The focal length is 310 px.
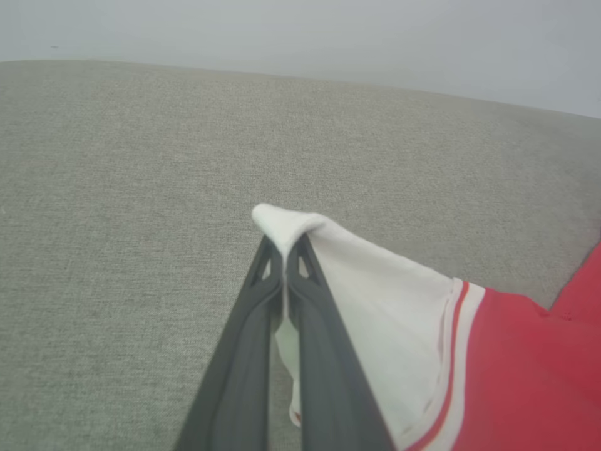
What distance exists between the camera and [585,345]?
0.185m

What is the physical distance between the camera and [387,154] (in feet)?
0.978

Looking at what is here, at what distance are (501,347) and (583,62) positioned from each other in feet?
2.410

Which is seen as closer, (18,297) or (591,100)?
(18,297)

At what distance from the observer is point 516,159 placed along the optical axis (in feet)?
1.081

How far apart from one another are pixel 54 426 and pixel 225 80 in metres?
0.360

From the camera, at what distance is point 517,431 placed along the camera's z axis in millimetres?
158

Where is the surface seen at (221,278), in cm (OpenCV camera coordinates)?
(-4.9, 3.3, 19.4)

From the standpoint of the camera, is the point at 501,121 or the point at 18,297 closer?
the point at 18,297

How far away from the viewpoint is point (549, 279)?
9.12 inches

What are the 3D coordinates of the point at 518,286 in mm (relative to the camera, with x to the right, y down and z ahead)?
(160, 45, 223)

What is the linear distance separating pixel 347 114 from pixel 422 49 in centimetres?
34.3

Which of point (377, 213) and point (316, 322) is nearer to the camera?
point (316, 322)

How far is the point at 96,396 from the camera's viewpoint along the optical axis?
0.148 m

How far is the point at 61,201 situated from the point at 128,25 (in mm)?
442

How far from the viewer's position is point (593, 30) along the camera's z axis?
540mm

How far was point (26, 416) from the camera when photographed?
139 mm
